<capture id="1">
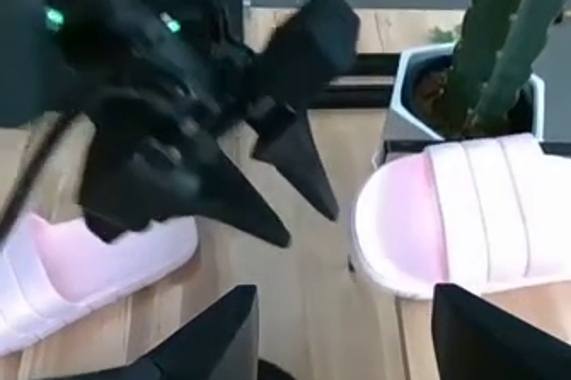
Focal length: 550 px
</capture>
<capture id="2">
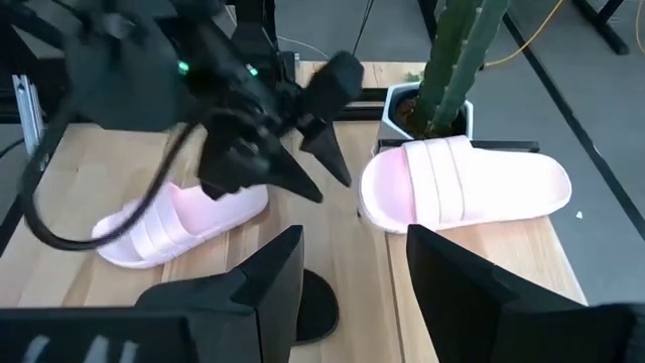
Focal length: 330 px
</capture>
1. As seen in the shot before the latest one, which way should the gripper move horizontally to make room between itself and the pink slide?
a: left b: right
a
